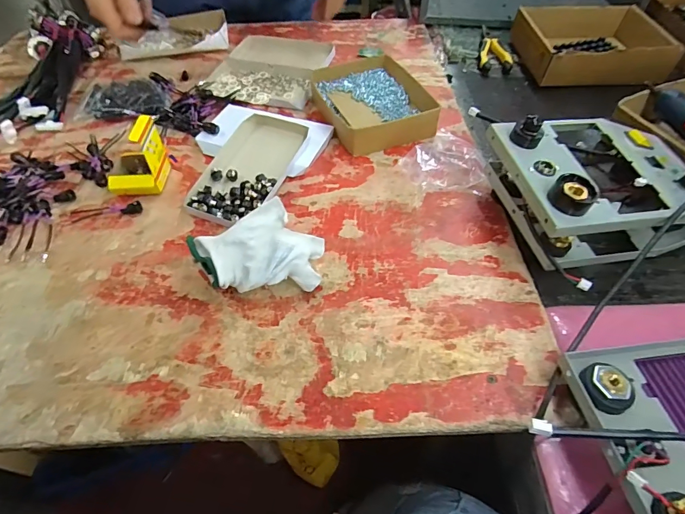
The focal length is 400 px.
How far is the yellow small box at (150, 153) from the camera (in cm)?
48.6
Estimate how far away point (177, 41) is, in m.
0.722
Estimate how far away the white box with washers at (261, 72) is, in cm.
67.4
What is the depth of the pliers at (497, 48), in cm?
72.4
